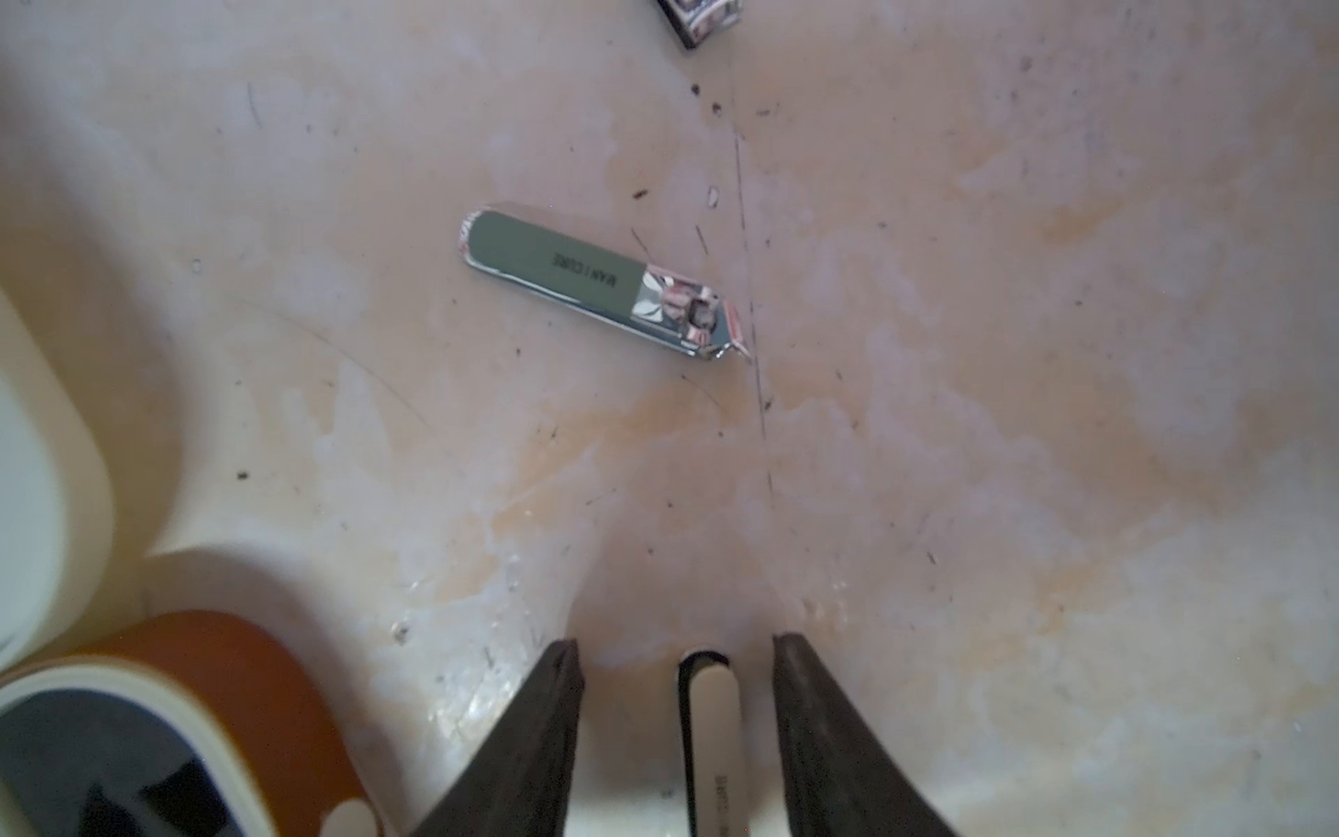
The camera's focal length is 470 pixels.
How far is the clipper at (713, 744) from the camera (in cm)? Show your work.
Physical span ≈ 1.3 cm
Edges: (684, 747), (744, 742)
Span in the image = √((744 − 684)² + (747 − 742)²) = 60 px
Depth = focal length × physical span ÷ span in the image = 470 × 1.3 ÷ 60 = 10.2 cm
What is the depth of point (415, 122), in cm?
10.0
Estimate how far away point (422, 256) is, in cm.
10.0
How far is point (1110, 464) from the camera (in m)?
0.102
